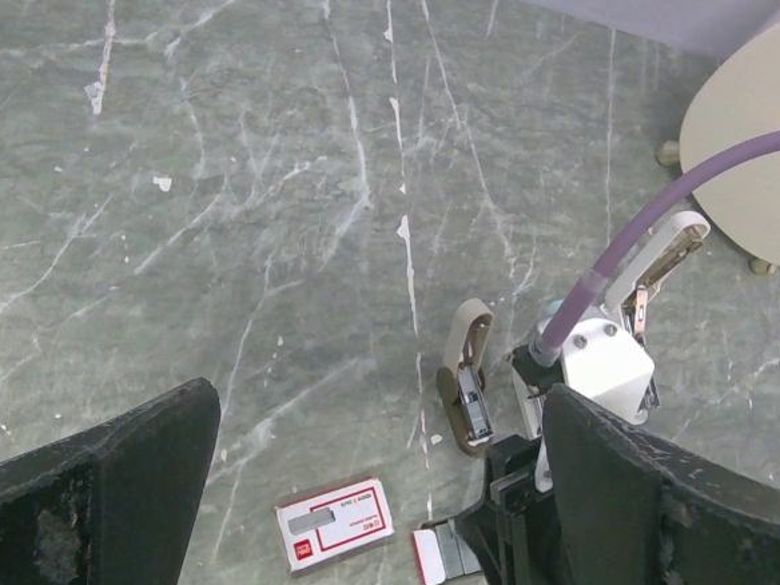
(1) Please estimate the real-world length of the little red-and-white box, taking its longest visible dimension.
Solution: I'd guess 6.7 centimeters.
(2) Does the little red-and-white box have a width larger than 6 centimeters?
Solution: Nope.
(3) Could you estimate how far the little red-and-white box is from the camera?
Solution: That's 35.2 centimeters.
